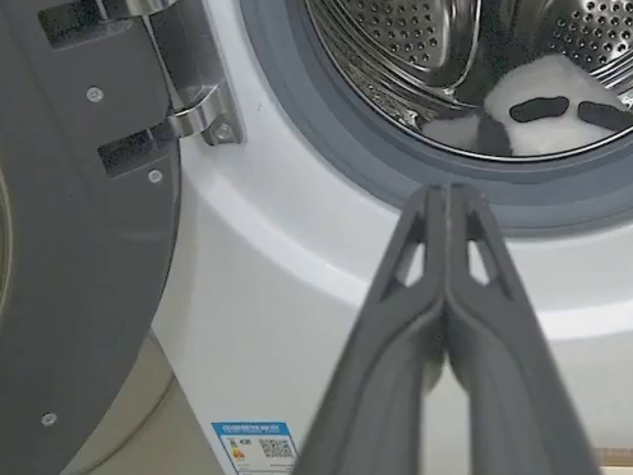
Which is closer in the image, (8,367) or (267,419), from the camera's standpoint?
(8,367)

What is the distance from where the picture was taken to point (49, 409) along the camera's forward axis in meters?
0.41

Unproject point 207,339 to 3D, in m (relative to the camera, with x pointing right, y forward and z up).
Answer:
(-0.083, 0.532, -0.079)

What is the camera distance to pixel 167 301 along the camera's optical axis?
0.52m

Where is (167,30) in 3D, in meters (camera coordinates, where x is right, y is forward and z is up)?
(-0.089, 0.390, 0.125)

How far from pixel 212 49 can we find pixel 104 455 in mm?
574

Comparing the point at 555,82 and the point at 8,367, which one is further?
the point at 555,82

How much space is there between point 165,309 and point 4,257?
17.5 centimetres

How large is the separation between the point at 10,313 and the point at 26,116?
10.7 centimetres

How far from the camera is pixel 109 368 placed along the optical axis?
0.42 meters

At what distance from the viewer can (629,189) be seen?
380 mm

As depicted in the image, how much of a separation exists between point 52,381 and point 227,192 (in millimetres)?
151

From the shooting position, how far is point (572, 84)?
0.51 metres

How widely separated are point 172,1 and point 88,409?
250 millimetres

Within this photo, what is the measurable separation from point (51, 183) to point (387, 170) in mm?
194

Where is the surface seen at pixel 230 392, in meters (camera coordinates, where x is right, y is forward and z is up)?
(-0.069, 0.570, -0.130)

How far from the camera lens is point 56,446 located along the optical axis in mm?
426

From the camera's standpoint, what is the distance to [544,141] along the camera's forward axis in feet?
1.63

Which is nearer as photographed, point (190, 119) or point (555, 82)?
point (190, 119)

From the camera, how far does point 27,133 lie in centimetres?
34.1

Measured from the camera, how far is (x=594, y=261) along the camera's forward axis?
1.384 feet
